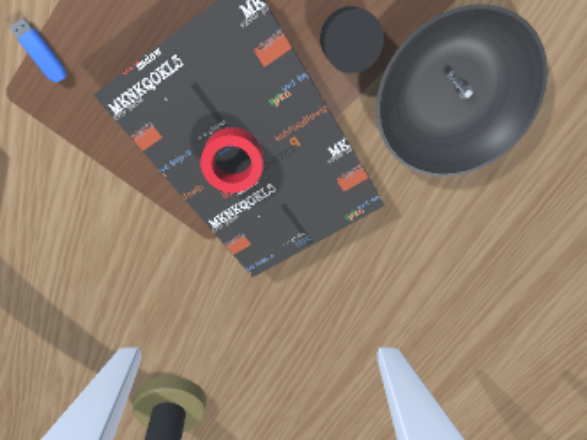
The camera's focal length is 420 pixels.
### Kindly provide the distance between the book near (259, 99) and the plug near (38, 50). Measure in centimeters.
17.1 centimeters

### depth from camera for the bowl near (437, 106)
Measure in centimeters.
36.1 centimeters

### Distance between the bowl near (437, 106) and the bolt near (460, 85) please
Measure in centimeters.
2.4 centimeters

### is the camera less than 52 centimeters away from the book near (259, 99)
Yes

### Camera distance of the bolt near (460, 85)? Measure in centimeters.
34.7 centimeters

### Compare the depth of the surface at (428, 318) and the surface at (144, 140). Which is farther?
The surface at (428, 318)

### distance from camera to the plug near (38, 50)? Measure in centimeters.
31.6 centimeters

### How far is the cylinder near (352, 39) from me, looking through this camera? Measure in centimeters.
30.9 centimeters

